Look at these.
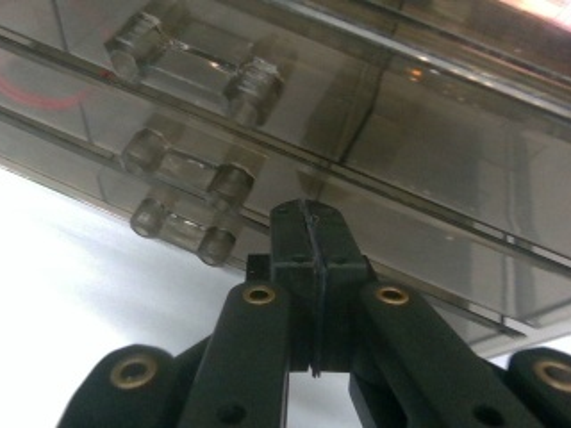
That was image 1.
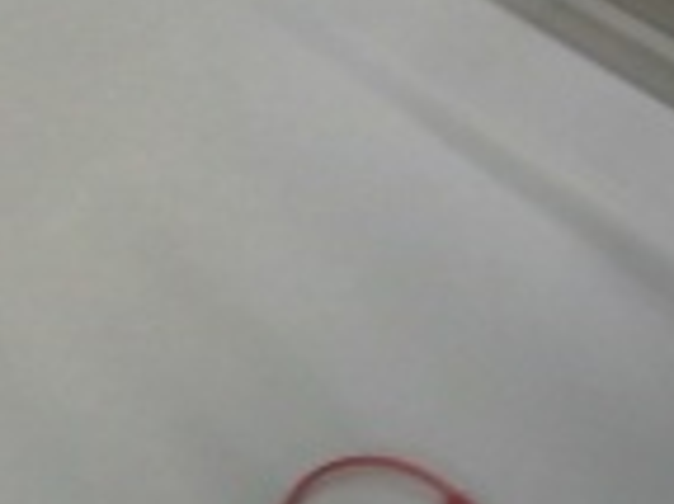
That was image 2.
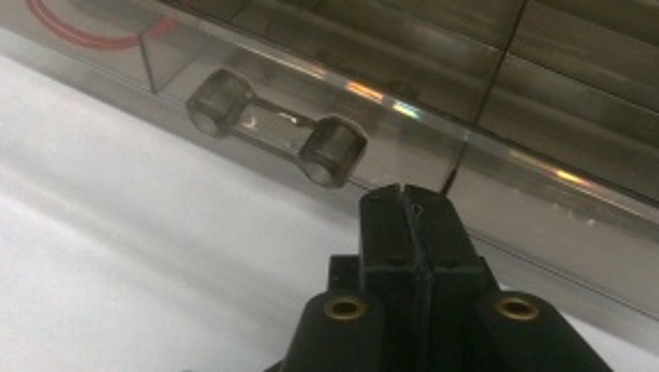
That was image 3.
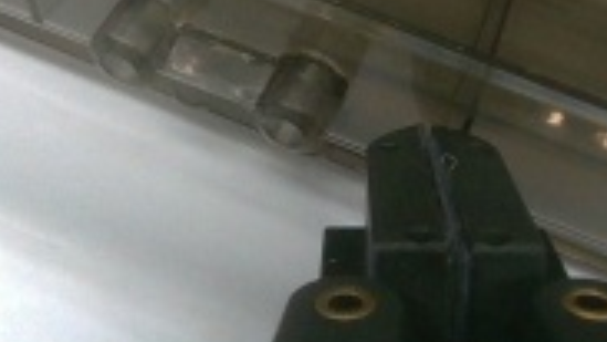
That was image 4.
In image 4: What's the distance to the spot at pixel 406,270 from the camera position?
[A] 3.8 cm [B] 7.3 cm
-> [B]
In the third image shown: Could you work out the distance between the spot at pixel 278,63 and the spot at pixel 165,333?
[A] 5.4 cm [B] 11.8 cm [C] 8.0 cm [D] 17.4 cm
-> [C]
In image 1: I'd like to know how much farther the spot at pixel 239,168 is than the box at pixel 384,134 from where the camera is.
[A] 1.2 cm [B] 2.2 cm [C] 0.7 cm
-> [B]
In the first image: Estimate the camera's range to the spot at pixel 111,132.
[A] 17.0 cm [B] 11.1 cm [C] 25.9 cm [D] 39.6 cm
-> [B]
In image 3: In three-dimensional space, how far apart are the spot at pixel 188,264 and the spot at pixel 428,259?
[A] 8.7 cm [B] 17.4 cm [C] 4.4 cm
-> [A]
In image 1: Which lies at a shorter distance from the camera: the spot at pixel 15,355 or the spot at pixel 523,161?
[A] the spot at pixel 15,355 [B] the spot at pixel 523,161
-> [B]
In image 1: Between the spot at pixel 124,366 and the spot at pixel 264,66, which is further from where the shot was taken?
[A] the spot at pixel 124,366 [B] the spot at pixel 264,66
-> [B]
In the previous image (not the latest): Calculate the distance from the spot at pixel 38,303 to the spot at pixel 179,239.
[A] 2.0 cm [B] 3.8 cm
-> [B]
